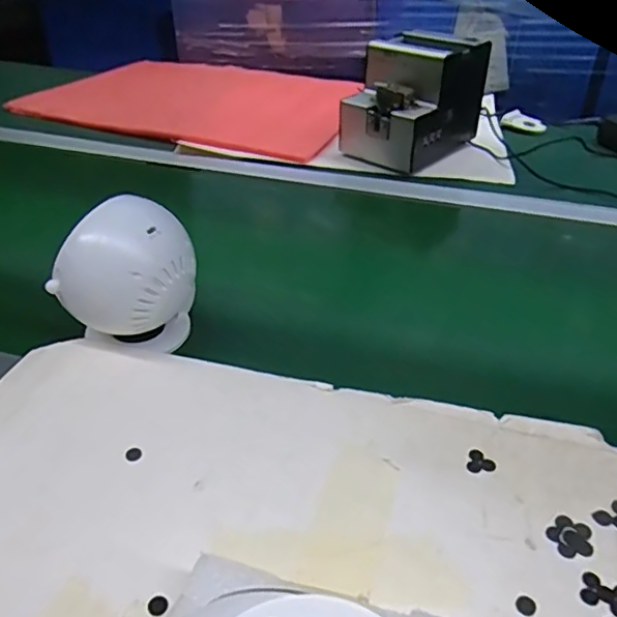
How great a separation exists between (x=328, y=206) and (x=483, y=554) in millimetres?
977

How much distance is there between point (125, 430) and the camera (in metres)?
0.406

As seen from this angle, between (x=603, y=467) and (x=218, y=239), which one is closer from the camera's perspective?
(x=603, y=467)

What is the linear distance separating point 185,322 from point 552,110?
0.883 meters

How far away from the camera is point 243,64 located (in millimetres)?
1177

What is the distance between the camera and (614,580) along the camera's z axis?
1.077 feet

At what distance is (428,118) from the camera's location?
2.514 ft

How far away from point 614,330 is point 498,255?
0.929ft

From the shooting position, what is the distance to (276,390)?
17.41 inches

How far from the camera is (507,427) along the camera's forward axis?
41.2cm

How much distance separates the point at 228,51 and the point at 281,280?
504mm

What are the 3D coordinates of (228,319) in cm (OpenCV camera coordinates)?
(-19.7, 2.7, 142.5)

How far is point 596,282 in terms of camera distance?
47.18 inches

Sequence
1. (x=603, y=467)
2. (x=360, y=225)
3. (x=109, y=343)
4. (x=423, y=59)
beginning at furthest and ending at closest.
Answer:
(x=360, y=225) > (x=423, y=59) > (x=109, y=343) > (x=603, y=467)

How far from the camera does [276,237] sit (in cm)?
130.6

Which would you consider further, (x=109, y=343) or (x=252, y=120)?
(x=252, y=120)

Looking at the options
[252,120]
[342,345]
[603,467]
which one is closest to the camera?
[603,467]

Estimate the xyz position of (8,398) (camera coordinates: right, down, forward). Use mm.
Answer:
(-222, 66, 430)

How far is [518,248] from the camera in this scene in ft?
4.033

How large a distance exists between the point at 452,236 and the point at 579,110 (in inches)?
13.13

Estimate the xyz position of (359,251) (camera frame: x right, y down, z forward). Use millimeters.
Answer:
(114, -128, 1292)

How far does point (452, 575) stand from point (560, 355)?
1.045 metres

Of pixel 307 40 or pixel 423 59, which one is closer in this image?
pixel 423 59
